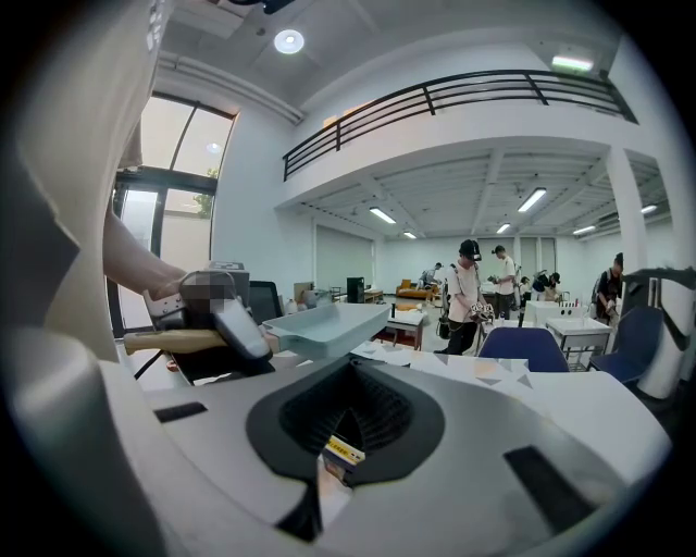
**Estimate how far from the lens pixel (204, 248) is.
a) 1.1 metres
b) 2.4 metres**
b)

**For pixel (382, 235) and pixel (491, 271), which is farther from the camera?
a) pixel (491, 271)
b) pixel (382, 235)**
b)

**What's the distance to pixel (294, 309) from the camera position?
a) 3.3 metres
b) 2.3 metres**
a)

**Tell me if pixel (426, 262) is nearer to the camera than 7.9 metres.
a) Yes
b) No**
a)

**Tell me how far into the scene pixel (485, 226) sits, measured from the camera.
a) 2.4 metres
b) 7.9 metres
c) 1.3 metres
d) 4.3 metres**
d)

